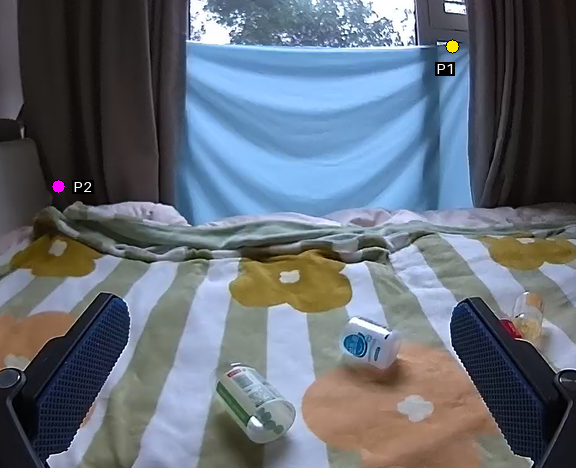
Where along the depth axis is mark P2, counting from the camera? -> Depth: 111.0 cm.
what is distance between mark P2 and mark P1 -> Roughly 149.2 cm in a straight line.
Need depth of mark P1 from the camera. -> The depth is 121.8 cm.
